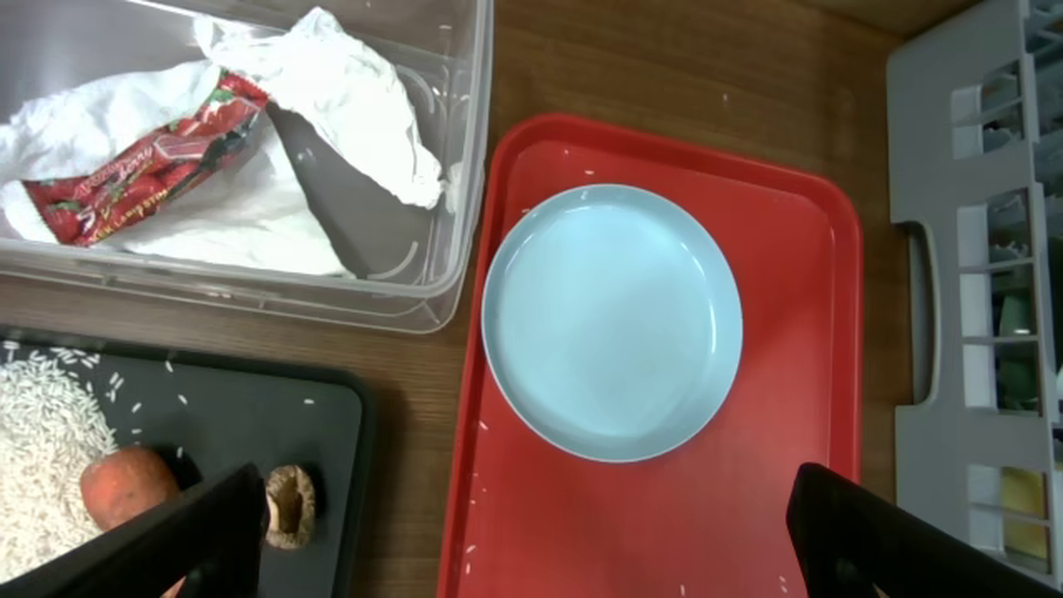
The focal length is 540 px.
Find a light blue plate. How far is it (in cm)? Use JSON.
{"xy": [615, 308], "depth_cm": 37.6}
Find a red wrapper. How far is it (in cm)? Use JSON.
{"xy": [93, 205], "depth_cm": 27.6}
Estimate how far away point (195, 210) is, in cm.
29.4
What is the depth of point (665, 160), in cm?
40.1
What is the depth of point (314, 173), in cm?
33.8
